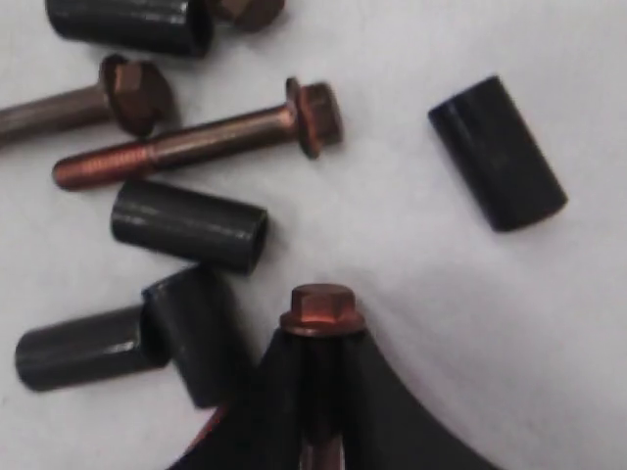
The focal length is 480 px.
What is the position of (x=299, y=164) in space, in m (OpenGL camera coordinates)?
(-0.005, 0.013, -0.126)

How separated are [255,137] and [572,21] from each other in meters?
0.080

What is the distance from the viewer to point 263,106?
0.125 m

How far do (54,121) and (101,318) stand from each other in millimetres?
51

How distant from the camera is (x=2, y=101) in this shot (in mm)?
130

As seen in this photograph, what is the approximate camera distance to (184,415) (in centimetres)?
13.9

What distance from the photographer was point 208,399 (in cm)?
11.9

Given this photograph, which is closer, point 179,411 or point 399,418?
point 399,418

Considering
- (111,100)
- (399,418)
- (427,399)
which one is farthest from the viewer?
(427,399)

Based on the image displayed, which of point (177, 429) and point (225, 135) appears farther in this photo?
point (177, 429)

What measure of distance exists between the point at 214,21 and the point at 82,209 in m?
0.061

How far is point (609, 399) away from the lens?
128mm

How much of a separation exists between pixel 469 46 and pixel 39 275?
0.426ft

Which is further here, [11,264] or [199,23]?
[11,264]

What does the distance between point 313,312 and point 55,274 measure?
78 millimetres

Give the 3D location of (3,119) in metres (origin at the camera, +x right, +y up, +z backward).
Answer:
(-0.079, 0.024, -0.122)

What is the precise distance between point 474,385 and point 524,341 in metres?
0.018

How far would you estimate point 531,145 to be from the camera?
107 mm

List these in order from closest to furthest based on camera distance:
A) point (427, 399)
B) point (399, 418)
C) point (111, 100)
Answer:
point (399, 418) → point (111, 100) → point (427, 399)

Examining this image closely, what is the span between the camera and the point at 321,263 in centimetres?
12.9

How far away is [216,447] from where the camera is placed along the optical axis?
0.071m

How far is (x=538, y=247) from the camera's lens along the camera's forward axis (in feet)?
0.407

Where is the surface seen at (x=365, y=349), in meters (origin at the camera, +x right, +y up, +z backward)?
(0.010, -0.028, -0.102)
